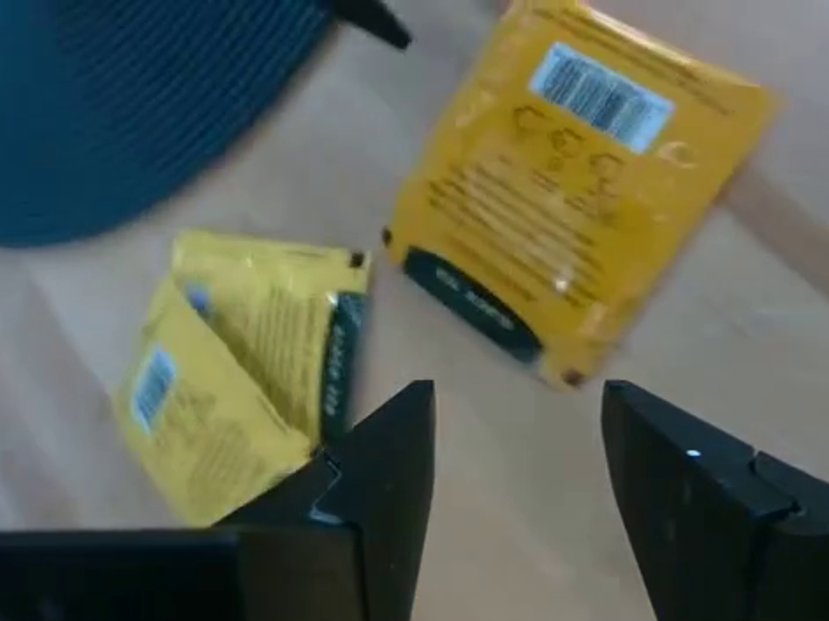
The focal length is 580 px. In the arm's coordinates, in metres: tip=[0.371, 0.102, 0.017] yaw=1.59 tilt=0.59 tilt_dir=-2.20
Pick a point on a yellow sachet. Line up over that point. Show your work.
Yellow sachet: pixel (597, 131)
Where the gripper would land: (572, 394)
Offset right in the picture ≈ 0.006 m
Offset up in the picture ≈ 0.058 m
Picture right, in the arm's axes = (cos(yaw), sin(yaw)) = (cos(1.59), sin(1.59)) = (-0.019, 1.000)
Picture up, in the arm's axes = (-sin(yaw), cos(yaw)) = (-1.000, -0.019)
Move = offset right × picture right + offset up × picture up = 0.006 × (-0.019, 1.000) + 0.058 × (-1.000, -0.019) = (-0.058, 0.005) m
Target = tip + move = (0.371, 0.102) + (-0.058, 0.005) = (0.313, 0.107) m
Length of the move = √((-0.058)² + 0.005²) = 0.058 m
Already lined up (within 0.02 m)? 0.058 ≥ 0.02, so no
